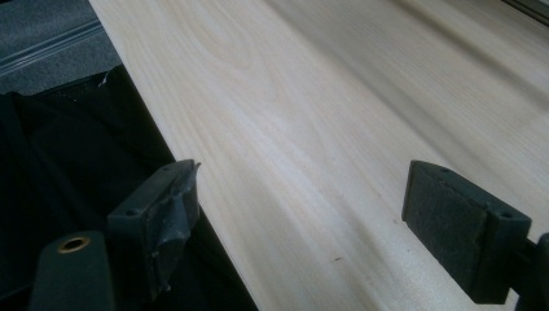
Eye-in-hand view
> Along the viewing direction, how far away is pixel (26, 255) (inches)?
7.1 in.
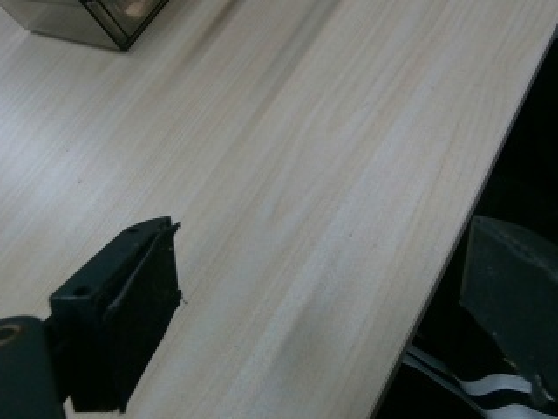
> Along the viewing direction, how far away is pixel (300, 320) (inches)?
5.4 in.
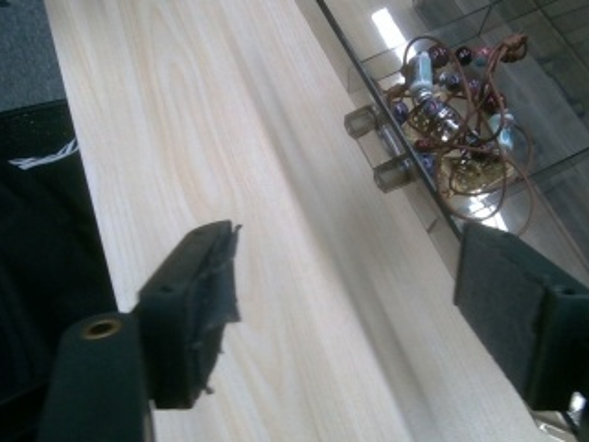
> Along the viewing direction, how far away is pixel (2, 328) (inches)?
10.2 in.
